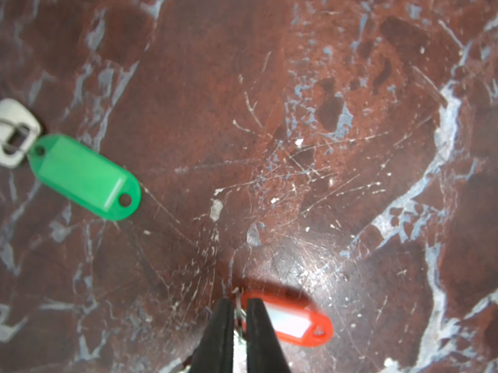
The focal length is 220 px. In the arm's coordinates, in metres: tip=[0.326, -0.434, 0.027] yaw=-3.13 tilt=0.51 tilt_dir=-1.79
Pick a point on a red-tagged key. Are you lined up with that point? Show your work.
Red-tagged key: at (291, 322)
Where the gripper would land: (236, 295)
Error right in the picture ≈ 0.025 m
Error up in the picture ≈ -0.009 m
Picture right, in the arm's axes = (cos(yaw), sin(yaw)) = (cos(-3.13), sin(-3.13)) = (-1.000, -0.012)
Picture up, in the arm's axes = (-sin(yaw), cos(yaw)) = (0.012, -1.000)
Move = error right * picture right + error up * picture up = 0.025 * (-1.000, -0.012) + (-0.009) * (0.012, -1.000) = (-0.025, 0.009) m
Target = tip + move = (0.326, -0.434) + (-0.025, 0.009) = (0.301, -0.425) m
Length of the move = sqrt((-0.025)^2 + 0.009^2) = 0.027 m
Lined up (within 0.02 m)? 0.027 >= 0.02, so no
